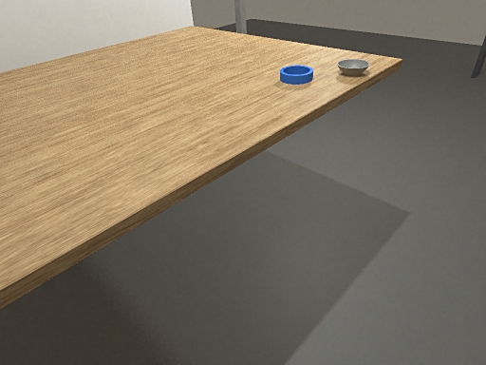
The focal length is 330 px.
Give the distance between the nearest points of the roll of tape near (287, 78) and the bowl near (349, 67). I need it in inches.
2.9
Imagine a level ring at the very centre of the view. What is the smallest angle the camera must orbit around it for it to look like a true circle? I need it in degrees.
54
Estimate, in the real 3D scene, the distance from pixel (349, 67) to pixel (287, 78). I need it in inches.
8.3
